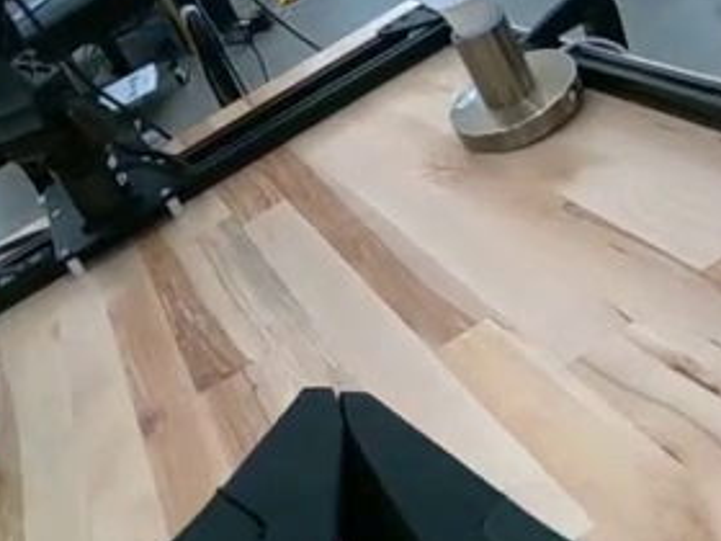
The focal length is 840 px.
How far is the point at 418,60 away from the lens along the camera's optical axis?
822 mm

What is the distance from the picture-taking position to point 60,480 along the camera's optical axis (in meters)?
0.512

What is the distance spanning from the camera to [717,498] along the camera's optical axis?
344 millimetres

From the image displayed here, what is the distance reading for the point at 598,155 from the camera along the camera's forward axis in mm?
569

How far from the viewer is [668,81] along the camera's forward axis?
0.581 m

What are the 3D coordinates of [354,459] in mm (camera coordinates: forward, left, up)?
(84, 1, -19)

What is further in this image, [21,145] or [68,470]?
[21,145]

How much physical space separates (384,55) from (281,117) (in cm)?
11.8

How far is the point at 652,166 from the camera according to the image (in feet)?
1.759

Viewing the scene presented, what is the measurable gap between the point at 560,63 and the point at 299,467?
0.605 m

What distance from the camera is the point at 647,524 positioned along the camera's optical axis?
34.6 cm

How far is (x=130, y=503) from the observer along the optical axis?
0.470 m

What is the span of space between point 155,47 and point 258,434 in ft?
10.616

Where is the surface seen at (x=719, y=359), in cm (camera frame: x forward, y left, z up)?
(39.9, -16.1, -4.1)

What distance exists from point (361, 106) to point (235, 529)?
746 mm

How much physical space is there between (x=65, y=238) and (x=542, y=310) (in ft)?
1.567

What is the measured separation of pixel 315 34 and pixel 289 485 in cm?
371.6

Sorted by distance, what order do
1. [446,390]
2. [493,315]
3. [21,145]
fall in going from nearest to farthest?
[446,390]
[493,315]
[21,145]

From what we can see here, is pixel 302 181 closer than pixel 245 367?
No

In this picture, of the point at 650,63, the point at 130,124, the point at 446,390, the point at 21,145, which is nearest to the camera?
the point at 446,390

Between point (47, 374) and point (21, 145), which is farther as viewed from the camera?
point (21, 145)

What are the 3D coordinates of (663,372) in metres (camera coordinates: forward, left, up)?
(0.404, -0.138, -0.047)

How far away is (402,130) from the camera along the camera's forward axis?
2.349ft
